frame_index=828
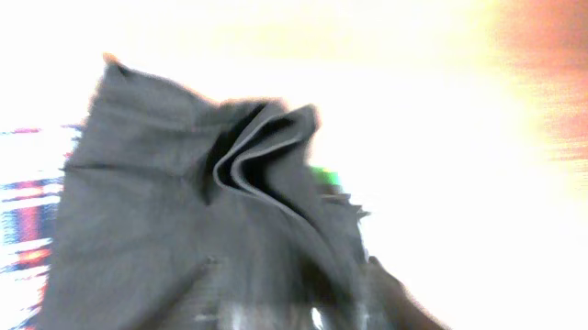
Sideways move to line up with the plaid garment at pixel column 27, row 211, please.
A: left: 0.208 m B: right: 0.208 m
A
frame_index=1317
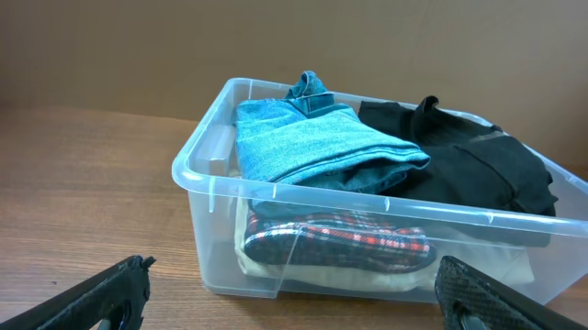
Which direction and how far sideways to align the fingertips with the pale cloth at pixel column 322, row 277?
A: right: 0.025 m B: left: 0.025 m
A
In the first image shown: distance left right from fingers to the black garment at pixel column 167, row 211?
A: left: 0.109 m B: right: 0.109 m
A
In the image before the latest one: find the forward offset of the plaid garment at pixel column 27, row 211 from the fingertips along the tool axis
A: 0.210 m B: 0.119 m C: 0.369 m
B
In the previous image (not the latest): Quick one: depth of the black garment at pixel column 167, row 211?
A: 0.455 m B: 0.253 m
B
